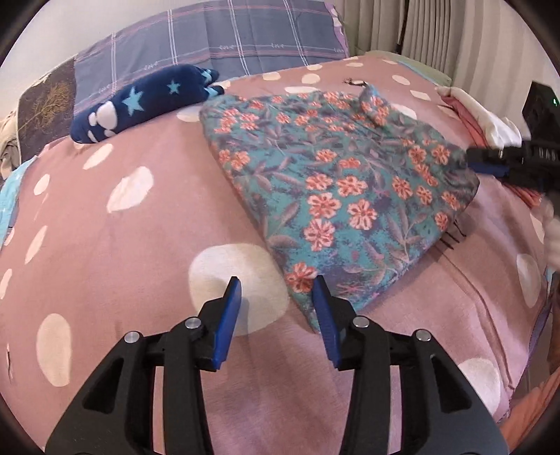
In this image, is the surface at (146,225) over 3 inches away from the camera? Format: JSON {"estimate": true}
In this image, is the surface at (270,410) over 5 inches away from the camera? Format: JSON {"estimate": false}
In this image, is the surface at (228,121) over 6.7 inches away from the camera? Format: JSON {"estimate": true}
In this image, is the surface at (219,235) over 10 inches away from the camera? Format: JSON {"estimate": false}
